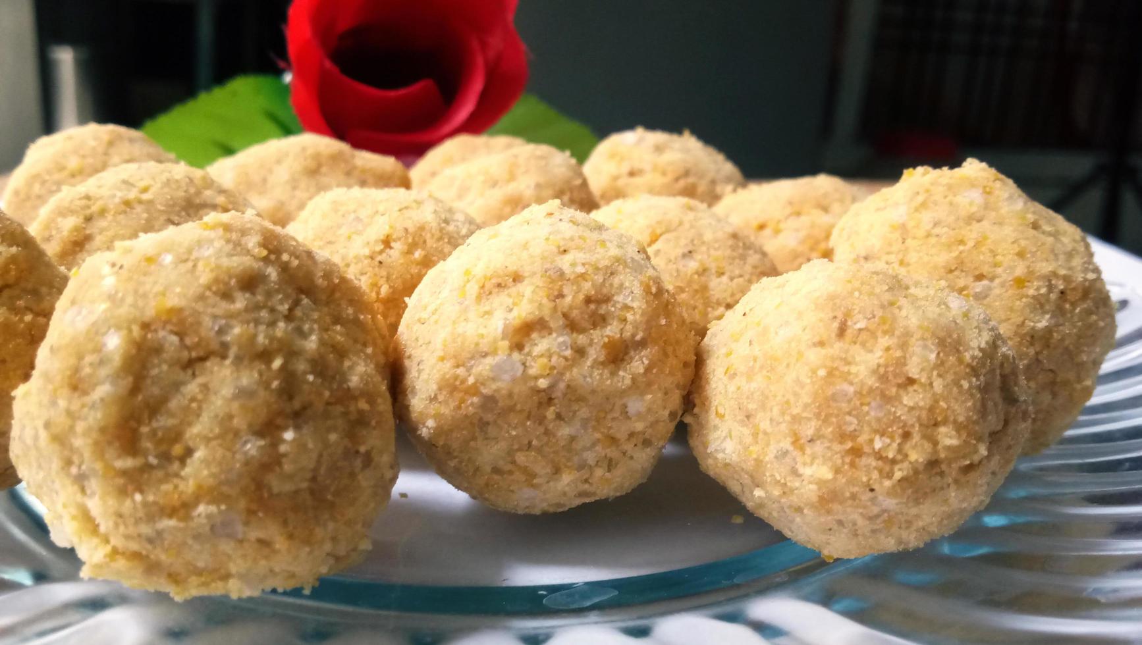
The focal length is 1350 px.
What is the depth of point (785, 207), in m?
0.216
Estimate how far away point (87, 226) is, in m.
0.181
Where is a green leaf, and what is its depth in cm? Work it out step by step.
Pixel: (225, 119)
Opposite edges: (152, 138), (289, 102)
Apparent span = √((289 − 152)² + (138 − 102)²) = 142 px
Actual span ≈ 3.1 cm
Depth = focal length × actual span ÷ apparent span = 1350 × 3.1 ÷ 142 = 29.5 cm
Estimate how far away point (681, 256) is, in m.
0.189
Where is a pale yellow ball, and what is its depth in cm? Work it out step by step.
Pixel: (210, 412)
Opposite edges: (111, 576), (306, 251)
Apparent span = √((306 − 111)² + (576 − 251)²) = 379 px
Actual span ≈ 4.3 cm
Depth = focal length × actual span ÷ apparent span = 1350 × 4.3 ÷ 379 = 15.3 cm
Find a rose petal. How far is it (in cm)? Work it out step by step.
Pixel: (443, 122)
Opposite edges: (365, 149), (483, 70)
Apparent span = √((483 − 365)² + (149 − 70)²) = 142 px
Actual span ≈ 2.9 cm
Depth = focal length × actual span ÷ apparent span = 1350 × 2.9 ÷ 142 = 27.6 cm
